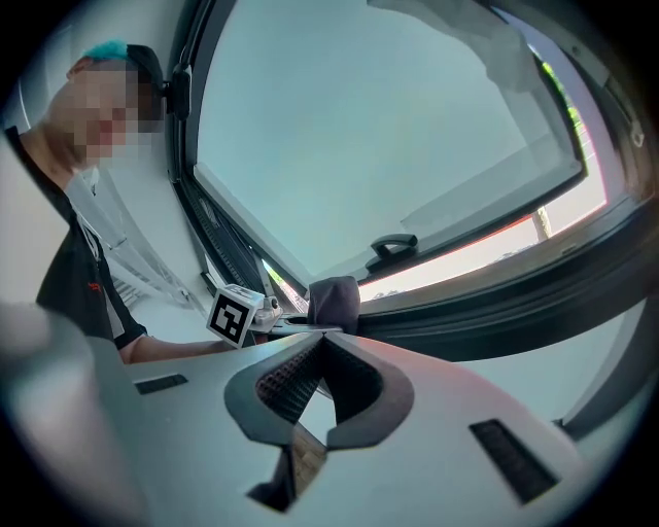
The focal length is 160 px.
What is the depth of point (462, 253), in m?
0.218
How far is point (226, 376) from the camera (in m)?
0.053
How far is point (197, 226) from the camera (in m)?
0.477
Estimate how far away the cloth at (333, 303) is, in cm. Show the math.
Actual size: about 8.0 cm
Endpoints: (309, 302), (359, 305)
Size in the image = sqrt((359 - 309)^2 + (305 - 302)^2) = 50 px
Depth = focal length * actual size / size in the image = 160 * 8.0 / 50 = 25.6 cm
